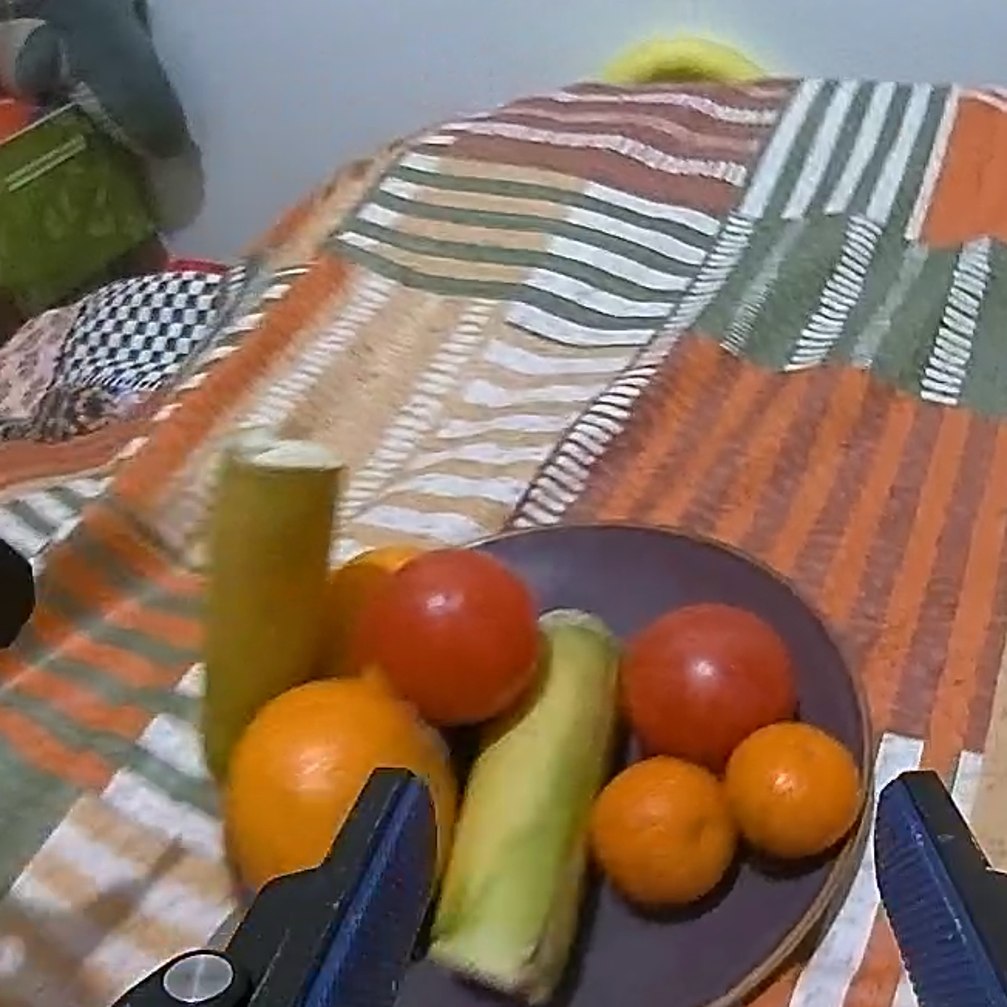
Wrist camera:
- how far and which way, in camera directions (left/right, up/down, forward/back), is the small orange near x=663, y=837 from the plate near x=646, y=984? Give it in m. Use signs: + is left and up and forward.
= -0.004, 0.037, 0.008
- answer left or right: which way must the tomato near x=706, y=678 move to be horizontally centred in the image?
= left
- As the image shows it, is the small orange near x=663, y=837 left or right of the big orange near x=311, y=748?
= right
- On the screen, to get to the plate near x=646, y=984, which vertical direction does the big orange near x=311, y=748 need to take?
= down
